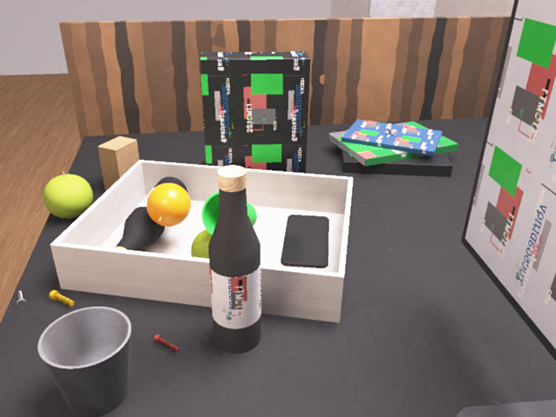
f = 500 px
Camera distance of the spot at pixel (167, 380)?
575mm
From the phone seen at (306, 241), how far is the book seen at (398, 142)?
414mm
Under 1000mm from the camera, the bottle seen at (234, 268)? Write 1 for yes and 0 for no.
1
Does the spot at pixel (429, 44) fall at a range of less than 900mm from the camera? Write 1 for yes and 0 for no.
0
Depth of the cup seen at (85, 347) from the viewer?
565mm
